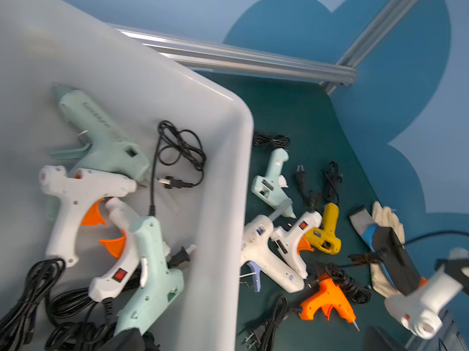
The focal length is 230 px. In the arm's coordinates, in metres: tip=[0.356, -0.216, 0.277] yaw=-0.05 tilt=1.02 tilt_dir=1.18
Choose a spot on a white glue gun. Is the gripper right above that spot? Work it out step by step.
White glue gun: at (428, 299)
Going straight down, the gripper lands at: (161, 326)
Offset right in the picture ≈ 0.254 m
Offset up in the picture ≈ 0.024 m
Picture right, in the arm's axes = (cos(yaw), sin(yaw)) = (cos(-0.05), sin(-0.05)) = (0.999, -0.050)
Picture up, in the arm's axes = (-sin(yaw), cos(yaw)) = (0.050, 0.999)
Move = offset right × picture right + offset up × picture up = 0.254 × (0.999, -0.050) + 0.024 × (0.050, 0.999) = (0.255, 0.011) m
Target = tip + move = (0.356, -0.216) + (0.255, 0.011) = (0.611, -0.205) m
Distance to move = √(0.255² + 0.011²) = 0.255 m
Lined up (within 0.02 m)? 0.255 ≥ 0.02, so no
